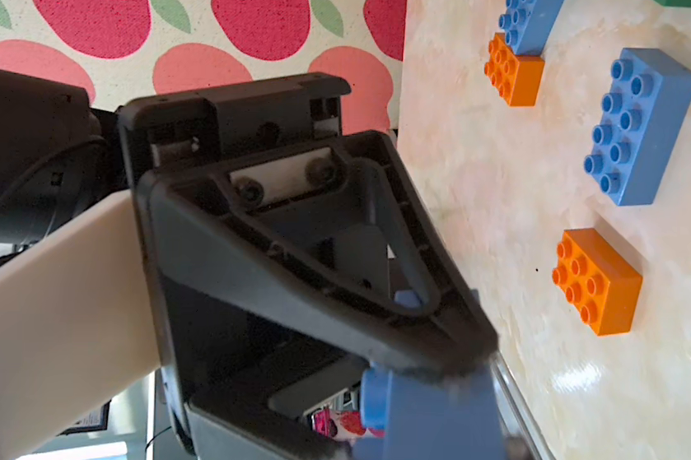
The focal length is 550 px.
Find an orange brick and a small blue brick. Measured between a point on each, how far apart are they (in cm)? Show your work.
Orange brick: at (595, 280), depth ≈ 27.5 cm
Small blue brick: at (645, 104), depth ≈ 24.1 cm
Offset in the image plane ≈ 7.9 cm
Depth offset = 27.5 - 24.1 = 3.4 cm
Straight-line distance = √(offset in the image plane² + depth offset²) = √(7.9² + 3.4²) = 8.6 cm
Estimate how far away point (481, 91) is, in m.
0.47
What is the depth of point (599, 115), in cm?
30.6
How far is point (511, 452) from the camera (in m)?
0.07
